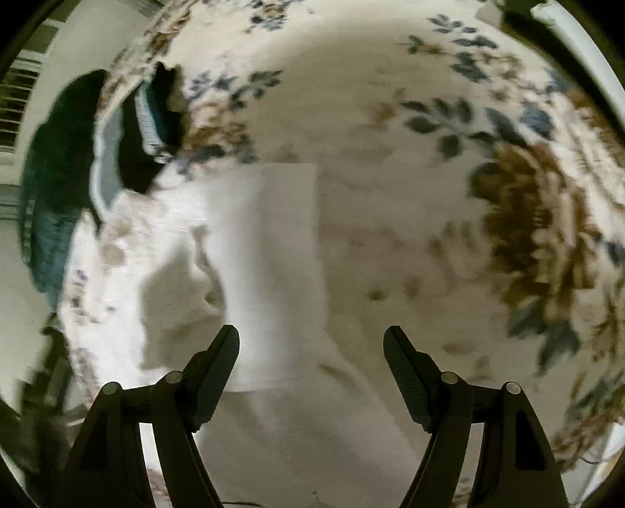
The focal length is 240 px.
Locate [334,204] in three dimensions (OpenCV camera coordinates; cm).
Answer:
(1.6, -5.5, 19.9)

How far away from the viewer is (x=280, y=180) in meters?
0.213

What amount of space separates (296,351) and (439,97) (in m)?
0.275

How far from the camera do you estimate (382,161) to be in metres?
0.184

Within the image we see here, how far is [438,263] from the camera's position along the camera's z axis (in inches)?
6.70

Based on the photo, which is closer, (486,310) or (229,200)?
(486,310)

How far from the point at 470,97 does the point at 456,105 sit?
24 millimetres

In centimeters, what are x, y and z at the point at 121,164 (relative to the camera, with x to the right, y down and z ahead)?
(-30.3, -16.5, 25.5)

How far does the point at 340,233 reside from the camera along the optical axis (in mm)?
197

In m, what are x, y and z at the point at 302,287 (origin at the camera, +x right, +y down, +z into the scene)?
(-0.011, 0.016, 0.205)

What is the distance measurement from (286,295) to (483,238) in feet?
0.571

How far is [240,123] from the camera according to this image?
233 mm

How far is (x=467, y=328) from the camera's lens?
159 mm

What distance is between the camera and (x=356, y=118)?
190mm

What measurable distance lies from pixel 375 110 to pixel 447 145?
74mm

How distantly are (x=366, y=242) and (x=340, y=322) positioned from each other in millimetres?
70

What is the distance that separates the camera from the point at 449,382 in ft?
0.223

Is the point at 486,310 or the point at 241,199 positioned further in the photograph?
the point at 241,199

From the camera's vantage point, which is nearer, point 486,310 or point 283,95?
point 486,310

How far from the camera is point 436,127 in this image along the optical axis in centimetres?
16.5

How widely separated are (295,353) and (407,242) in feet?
0.441
